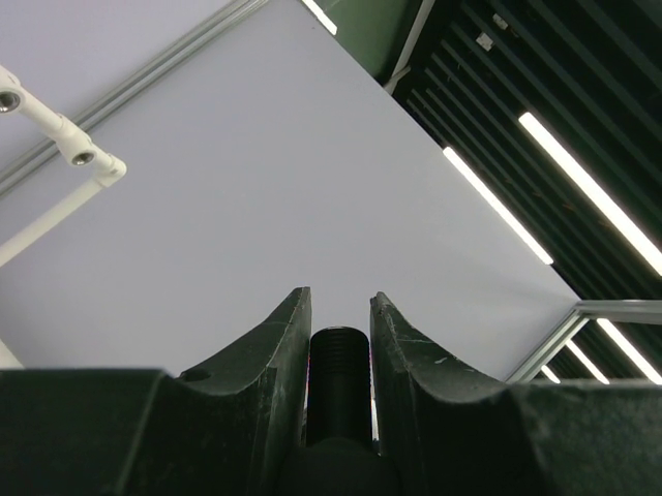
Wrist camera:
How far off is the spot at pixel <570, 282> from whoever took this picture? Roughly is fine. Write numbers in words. two hundred eighty centimetres
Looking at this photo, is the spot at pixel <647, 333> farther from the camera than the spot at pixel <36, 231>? yes
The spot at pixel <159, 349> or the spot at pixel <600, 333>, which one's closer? the spot at pixel <159, 349>
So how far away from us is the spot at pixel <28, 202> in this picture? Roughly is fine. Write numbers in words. eighty-four centimetres
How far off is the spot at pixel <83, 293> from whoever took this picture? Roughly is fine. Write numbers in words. eighty-two centimetres
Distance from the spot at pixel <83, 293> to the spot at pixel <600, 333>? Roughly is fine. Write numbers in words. three hundred fifty-eight centimetres
